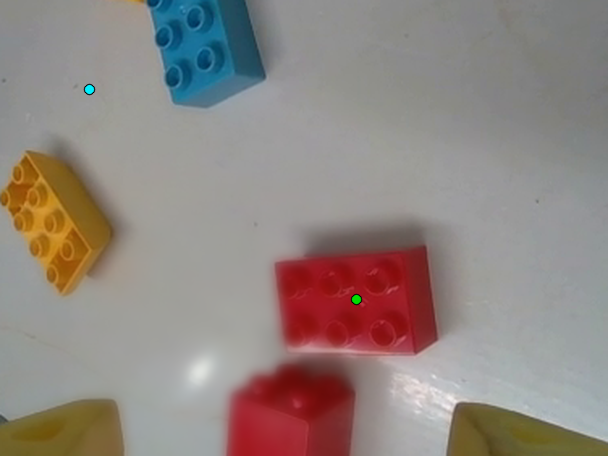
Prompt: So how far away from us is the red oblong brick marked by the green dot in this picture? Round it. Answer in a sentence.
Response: Looking through the camera, the red oblong brick marked by the green dot is about 8 inches away.

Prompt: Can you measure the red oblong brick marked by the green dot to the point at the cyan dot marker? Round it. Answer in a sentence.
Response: Between the red oblong brick marked by the green dot and the point at the cyan dot marker, the distance is 7 inches.

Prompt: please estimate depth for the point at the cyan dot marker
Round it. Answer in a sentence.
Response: The scene depth at the point at the cyan dot marker is 11 inches.

